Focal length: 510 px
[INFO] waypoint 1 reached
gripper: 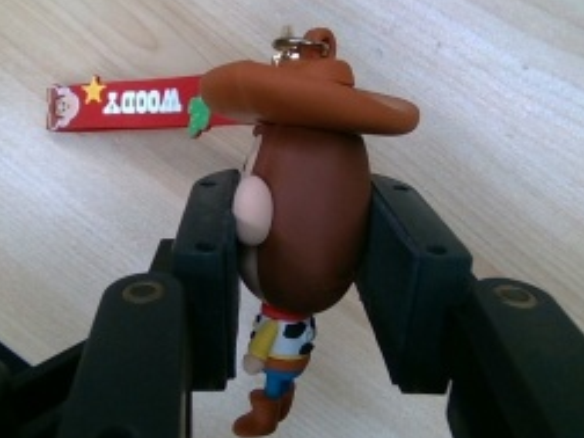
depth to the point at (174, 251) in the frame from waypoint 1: 0.075 meters.
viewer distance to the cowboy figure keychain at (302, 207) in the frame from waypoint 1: 0.087 meters.
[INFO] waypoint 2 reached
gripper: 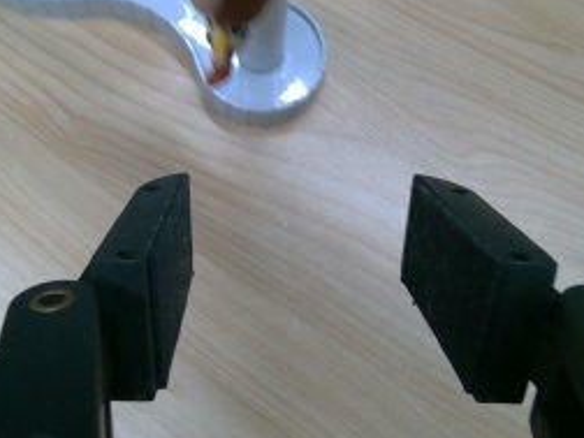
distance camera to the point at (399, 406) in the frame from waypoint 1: 0.202 meters.
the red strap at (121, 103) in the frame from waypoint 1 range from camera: 0.184 meters.
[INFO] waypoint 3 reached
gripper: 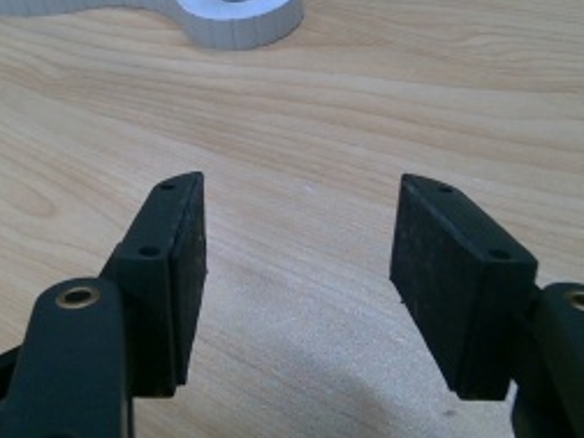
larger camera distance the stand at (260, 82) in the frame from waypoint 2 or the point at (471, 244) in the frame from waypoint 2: The stand at (260, 82) in the frame from waypoint 2.
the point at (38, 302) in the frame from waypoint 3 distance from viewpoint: 0.067 meters.
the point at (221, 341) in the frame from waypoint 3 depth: 0.136 meters.
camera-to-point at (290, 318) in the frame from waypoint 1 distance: 0.089 meters.
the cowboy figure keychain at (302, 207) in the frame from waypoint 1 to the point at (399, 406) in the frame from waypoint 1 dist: 0.143 meters.
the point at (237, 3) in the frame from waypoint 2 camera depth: 0.130 meters.
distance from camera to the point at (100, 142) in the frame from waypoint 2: 0.218 meters.
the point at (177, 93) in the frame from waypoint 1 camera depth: 0.180 meters.
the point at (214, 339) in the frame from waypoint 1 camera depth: 0.079 meters.
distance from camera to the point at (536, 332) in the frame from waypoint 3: 0.071 meters.
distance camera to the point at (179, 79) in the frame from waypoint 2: 0.228 meters.
